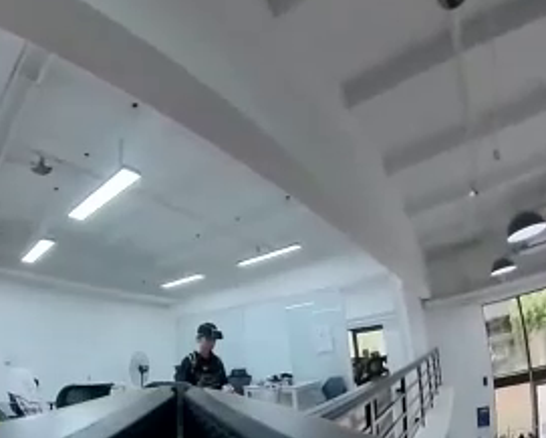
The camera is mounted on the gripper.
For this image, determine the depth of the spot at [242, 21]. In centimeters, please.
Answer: 159.7 cm.
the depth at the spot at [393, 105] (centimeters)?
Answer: The spot at [393, 105] sits about 350.1 cm away.
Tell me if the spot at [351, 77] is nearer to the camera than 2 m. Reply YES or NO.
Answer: NO
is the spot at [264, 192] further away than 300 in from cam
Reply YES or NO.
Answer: NO
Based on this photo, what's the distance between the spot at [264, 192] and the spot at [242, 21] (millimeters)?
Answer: That's roughly 3279 mm.
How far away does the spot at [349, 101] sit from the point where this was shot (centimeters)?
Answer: The spot at [349, 101] sits about 326.1 cm away.
